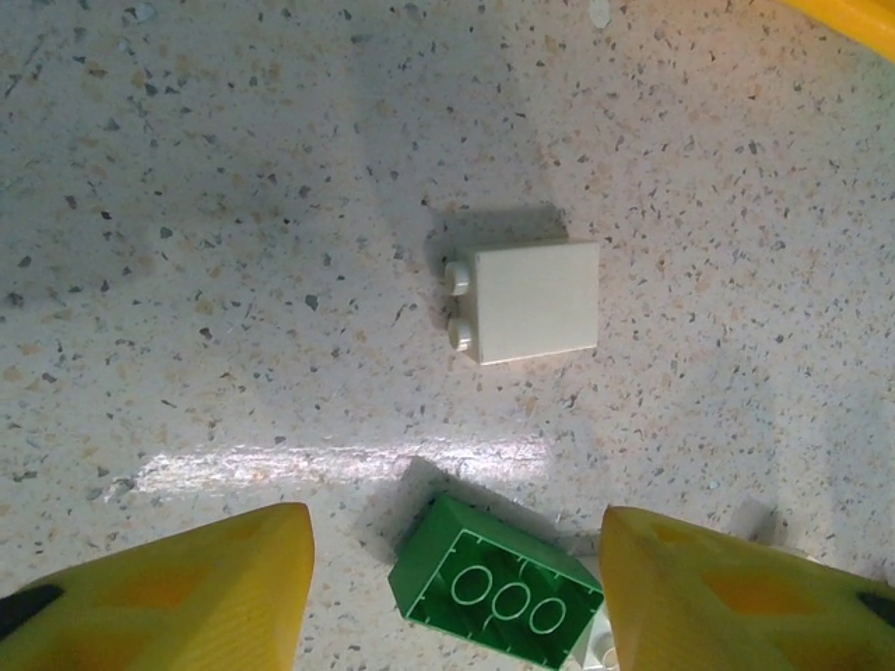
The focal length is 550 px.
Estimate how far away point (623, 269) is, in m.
0.18
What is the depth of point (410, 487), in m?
0.17
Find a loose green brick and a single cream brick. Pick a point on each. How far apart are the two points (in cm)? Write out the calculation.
Loose green brick: pixel (497, 587), depth ~ 16.4 cm
Single cream brick: pixel (536, 301), depth ~ 15.2 cm
Difference in the image plane ~ 8.7 cm
Depth difference = 16.4 - 15.2 = 1.2 cm
Distance = sqrt(difference in the image plane**2 + depth difference**2) = sqrt(8.7**2 + 1.2**2) = 8.8 cm
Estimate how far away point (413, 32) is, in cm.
14.0
